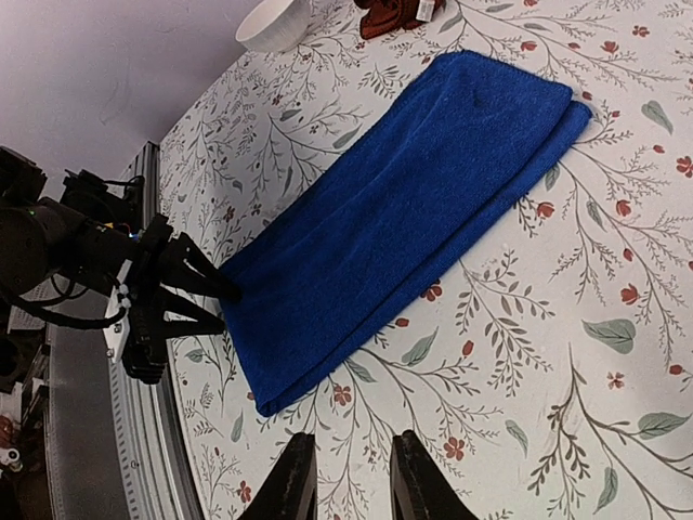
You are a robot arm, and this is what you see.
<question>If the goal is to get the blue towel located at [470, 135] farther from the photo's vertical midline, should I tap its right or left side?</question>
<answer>Left</answer>
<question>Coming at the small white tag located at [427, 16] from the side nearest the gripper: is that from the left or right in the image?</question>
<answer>Left</answer>
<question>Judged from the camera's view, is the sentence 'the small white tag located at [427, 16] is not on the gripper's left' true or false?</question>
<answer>True</answer>
